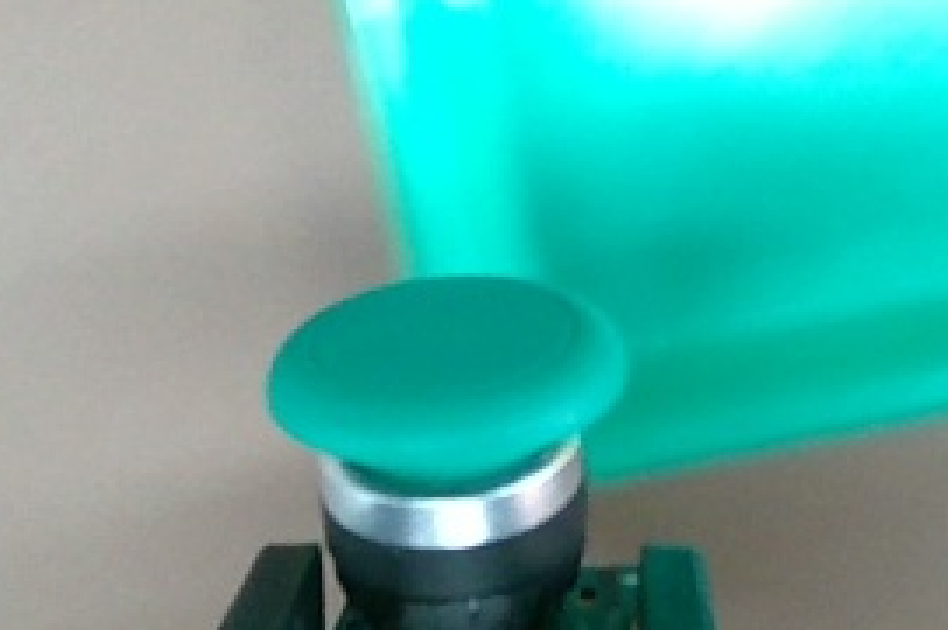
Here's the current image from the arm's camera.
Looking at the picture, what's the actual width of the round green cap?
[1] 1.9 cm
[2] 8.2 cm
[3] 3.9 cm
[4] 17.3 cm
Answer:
3
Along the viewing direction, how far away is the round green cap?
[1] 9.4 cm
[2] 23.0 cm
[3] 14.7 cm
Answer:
3
